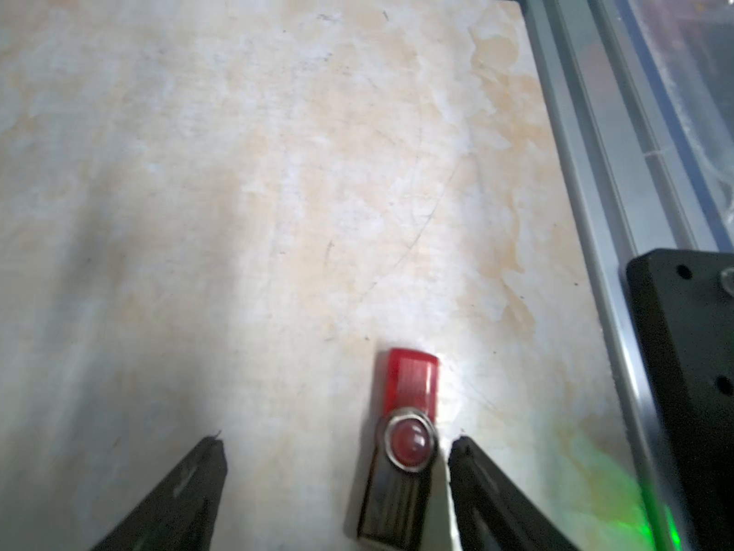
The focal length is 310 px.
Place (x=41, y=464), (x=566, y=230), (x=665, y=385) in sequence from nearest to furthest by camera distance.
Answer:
1. (x=41, y=464)
2. (x=665, y=385)
3. (x=566, y=230)

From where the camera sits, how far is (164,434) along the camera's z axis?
94 millimetres

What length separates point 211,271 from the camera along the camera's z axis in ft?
0.377

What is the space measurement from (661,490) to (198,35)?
0.879 feet

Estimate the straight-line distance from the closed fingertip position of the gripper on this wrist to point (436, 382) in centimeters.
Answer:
3.7

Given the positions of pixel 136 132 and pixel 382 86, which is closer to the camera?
pixel 136 132

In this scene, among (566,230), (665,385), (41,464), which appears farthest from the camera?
(566,230)

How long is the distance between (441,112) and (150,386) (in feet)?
0.558

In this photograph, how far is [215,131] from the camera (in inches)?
5.38

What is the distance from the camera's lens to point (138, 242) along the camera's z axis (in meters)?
0.114

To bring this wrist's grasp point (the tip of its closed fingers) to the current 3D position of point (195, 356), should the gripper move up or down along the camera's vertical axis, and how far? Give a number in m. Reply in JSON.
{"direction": "up", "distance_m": 0.024}

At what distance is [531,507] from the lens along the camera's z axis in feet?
0.226

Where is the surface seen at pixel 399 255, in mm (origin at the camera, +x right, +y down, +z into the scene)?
(13, -8, 130)

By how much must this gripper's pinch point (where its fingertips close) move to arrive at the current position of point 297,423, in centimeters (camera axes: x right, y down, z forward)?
(-1.6, -0.5, 0.7)

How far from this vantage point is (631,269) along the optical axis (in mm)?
139

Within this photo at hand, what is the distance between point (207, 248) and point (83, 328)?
48mm

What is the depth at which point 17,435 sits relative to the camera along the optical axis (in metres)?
0.087

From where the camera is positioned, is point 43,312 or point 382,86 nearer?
point 43,312

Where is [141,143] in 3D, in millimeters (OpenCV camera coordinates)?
(-100, -54, 129)

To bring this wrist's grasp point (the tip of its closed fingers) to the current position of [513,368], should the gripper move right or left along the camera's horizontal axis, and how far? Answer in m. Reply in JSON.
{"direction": "right", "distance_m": 0.062}

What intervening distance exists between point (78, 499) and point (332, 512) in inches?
2.98

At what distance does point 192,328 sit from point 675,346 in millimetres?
175

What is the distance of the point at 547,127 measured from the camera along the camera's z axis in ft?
0.551

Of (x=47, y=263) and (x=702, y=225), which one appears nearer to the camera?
(x=47, y=263)

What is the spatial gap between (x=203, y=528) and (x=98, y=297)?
8.2 centimetres

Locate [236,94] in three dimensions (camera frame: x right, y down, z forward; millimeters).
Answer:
(-64, -82, 146)

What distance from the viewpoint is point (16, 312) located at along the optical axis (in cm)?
9.8
